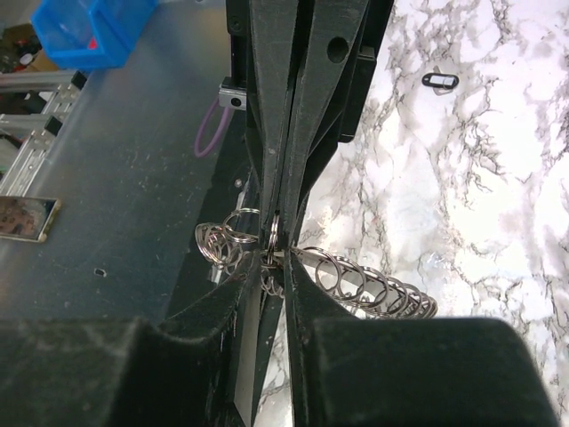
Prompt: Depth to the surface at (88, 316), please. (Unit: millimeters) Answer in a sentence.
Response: The camera sees the surface at (88, 316) at a depth of 488 mm.

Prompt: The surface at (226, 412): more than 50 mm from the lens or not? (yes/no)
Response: yes

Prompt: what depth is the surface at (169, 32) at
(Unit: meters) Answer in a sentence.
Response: From where the picture was taken, the surface at (169, 32) is about 0.717 m away.

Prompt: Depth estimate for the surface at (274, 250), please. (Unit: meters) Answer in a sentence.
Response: The camera sees the surface at (274, 250) at a depth of 0.148 m.

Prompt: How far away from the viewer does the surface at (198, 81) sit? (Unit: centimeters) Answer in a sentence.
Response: The surface at (198, 81) has a depth from the camera of 62.5 cm.

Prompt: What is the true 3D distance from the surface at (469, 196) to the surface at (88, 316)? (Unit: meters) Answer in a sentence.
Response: The straight-line distance between the surface at (469, 196) and the surface at (88, 316) is 0.528 m.

